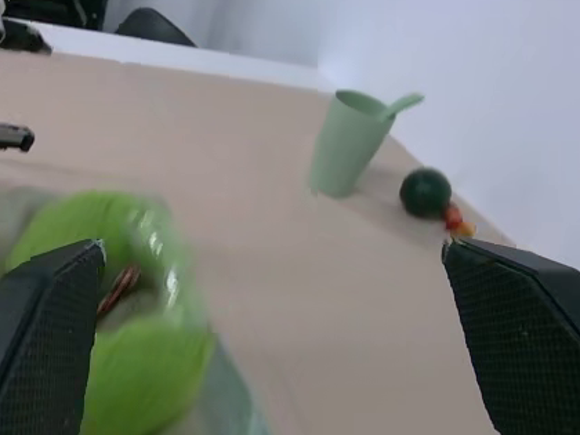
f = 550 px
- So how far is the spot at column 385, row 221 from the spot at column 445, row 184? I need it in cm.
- Roughly 8.5 centimeters in a straight line.
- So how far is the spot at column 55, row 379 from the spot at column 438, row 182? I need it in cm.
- Roughly 60.5 centimeters in a straight line.
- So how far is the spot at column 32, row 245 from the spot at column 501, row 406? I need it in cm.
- Roughly 14.9 centimeters in a straight line.
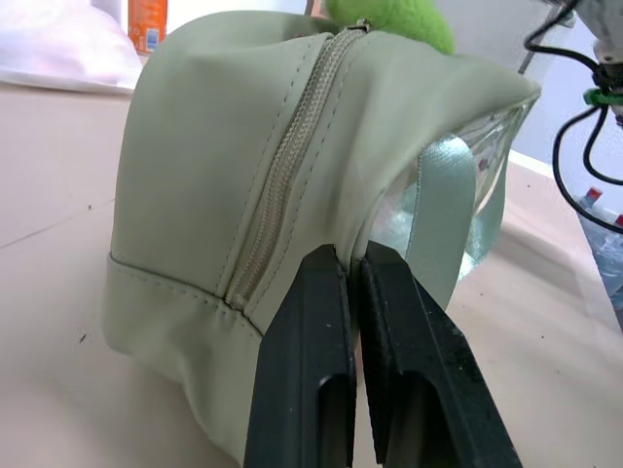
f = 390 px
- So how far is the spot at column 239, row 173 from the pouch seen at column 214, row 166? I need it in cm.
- Roughly 0.8 centimeters in a straight line.
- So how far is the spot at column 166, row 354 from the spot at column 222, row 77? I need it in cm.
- Roughly 9.3 centimeters in a straight line.
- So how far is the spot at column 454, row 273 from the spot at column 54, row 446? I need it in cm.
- Roughly 16.1 centimeters in a straight line.
